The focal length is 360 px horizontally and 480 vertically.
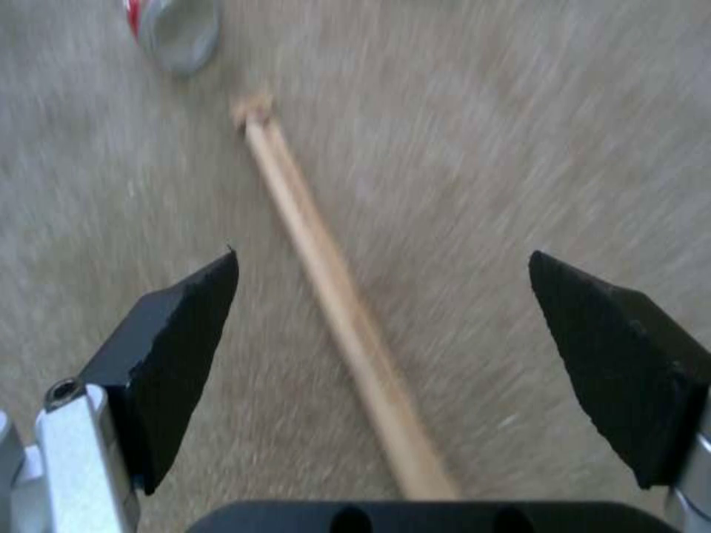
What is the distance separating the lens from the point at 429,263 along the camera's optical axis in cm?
18.6

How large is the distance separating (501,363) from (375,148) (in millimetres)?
114

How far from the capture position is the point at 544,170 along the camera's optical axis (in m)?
0.201

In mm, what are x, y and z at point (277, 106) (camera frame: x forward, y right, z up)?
(227, -50, 77)

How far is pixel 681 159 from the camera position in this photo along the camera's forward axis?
19.9 centimetres

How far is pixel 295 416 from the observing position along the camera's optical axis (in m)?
0.165

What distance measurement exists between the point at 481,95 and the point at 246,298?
0.553 ft

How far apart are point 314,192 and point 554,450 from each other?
0.499 ft

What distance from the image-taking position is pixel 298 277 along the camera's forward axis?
0.188m

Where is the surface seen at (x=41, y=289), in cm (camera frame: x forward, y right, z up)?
(19.5, -17.4, -1.0)

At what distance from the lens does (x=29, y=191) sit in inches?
8.57

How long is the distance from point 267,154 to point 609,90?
0.210 metres

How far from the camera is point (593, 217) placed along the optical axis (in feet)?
0.623

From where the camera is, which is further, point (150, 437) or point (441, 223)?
point (441, 223)

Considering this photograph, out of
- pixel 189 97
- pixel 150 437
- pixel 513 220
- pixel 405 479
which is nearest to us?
pixel 150 437

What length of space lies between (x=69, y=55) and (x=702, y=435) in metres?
0.361

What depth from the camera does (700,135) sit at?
20.3cm

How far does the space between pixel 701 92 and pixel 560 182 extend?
4.13 inches

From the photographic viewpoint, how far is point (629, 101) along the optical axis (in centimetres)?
21.4

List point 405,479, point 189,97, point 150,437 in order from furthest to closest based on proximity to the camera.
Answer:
point 189,97 > point 405,479 > point 150,437

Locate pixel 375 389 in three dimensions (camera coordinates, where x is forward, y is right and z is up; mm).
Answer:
(157, 9, -41)

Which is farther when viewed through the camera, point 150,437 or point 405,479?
point 405,479

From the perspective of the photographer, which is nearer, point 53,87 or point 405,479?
point 405,479
